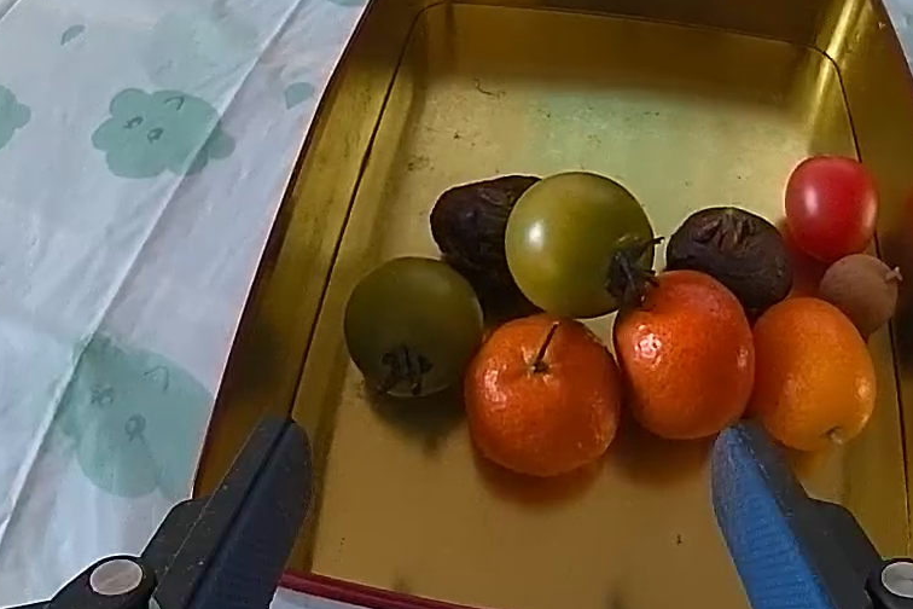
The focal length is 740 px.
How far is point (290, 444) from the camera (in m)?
0.11
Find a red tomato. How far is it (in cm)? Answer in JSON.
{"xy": [830, 192], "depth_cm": 21.1}
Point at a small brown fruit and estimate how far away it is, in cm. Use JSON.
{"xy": [856, 284], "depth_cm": 19.9}
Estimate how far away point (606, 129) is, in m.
0.26
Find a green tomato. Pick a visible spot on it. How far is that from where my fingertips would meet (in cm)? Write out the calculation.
Where the fingertips would meet: pixel (506, 427), depth ≈ 13.1 cm
Green tomato: pixel (581, 241), depth ≈ 16.9 cm
Ahead = object depth − fingertip depth = 16.9 − 13.1 = 3.8 cm
Right of the fingertips ≈ 1.7 cm
Down from the fingertips ≈ -3.3 cm
Total distance = √(ahead² + right² + down²) = √(3.8² + 1.7² + (-3.3)²) = 5.3 cm
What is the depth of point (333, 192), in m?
0.21
